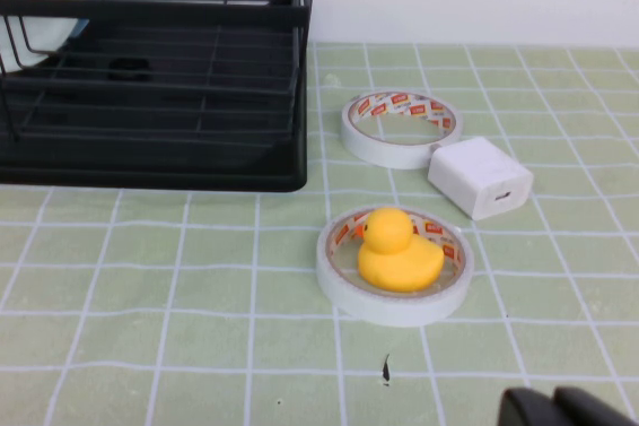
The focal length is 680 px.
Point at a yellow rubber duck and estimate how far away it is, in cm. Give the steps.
Location: (399, 250)
Opposite edges: (364, 226), (427, 287)
Apparent size = √((427 − 364)² + (287 − 226)²) = 88 px
Physical size ≈ 5.2 cm
Depth = focal length × physical size / apparent size = 680 × 5.2 / 88 = 40.2 cm
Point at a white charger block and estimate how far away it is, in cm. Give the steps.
Location: (480, 176)
Opposite edges: (445, 146), (516, 208)
Apparent size = √((516 − 445)² + (208 − 146)²) = 94 px
Physical size ≈ 6.5 cm
Depth = focal length × physical size / apparent size = 680 × 6.5 / 94 = 47.0 cm
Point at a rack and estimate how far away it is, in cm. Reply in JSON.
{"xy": [120, 92], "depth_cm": 52.8}
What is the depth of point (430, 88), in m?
0.611
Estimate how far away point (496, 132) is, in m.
0.556
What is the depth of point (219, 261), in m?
0.434
